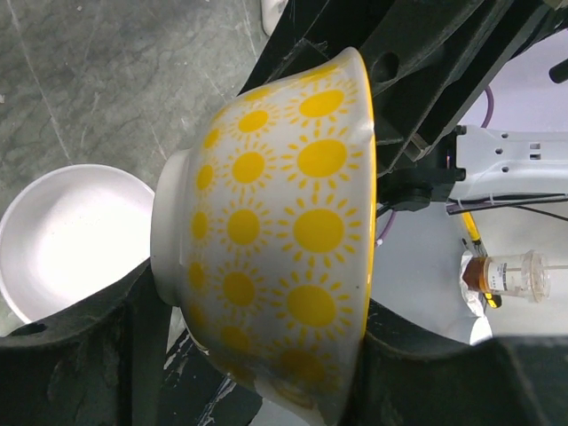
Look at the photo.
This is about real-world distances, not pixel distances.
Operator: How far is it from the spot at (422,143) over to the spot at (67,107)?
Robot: 24.8 cm
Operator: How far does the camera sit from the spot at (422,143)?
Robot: 17.2 cm
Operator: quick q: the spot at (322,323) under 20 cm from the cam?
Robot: Yes
